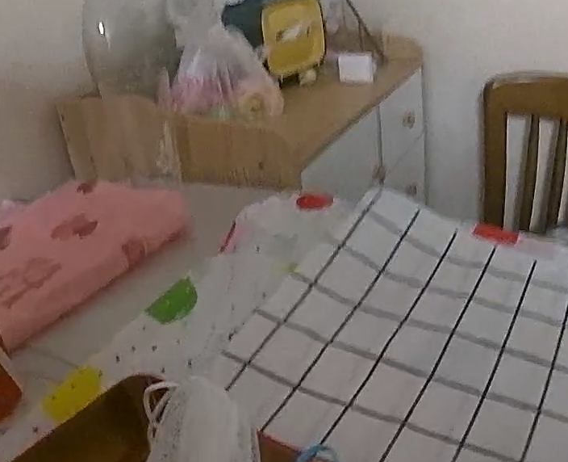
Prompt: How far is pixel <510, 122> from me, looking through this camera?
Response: Maybe 110 cm.

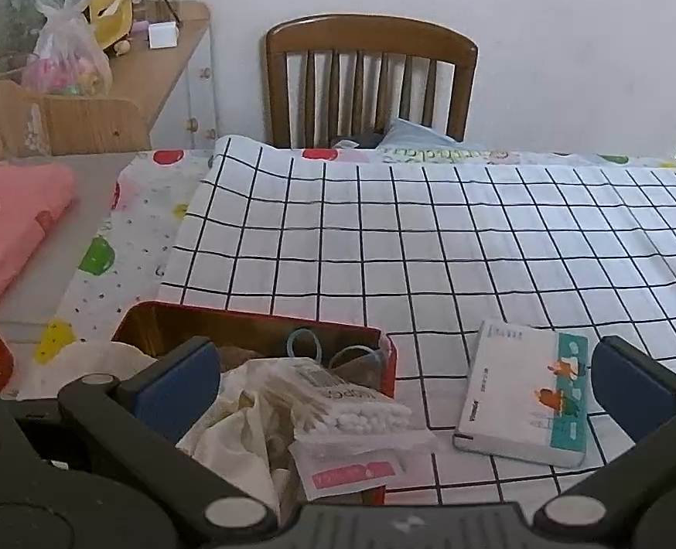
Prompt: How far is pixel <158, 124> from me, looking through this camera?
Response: Maybe 78 cm.

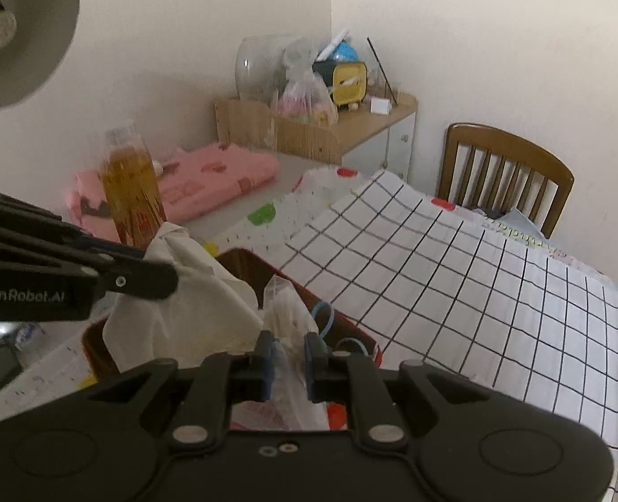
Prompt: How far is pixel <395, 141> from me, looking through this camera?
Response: Maybe 95 cm.

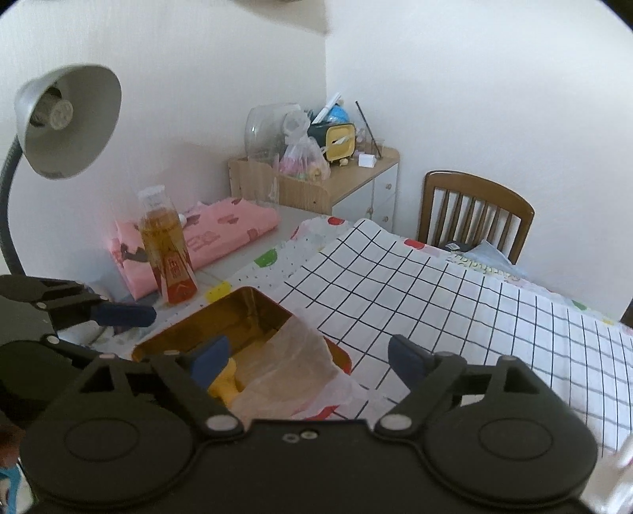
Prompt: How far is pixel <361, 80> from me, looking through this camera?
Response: Maybe 105 cm.

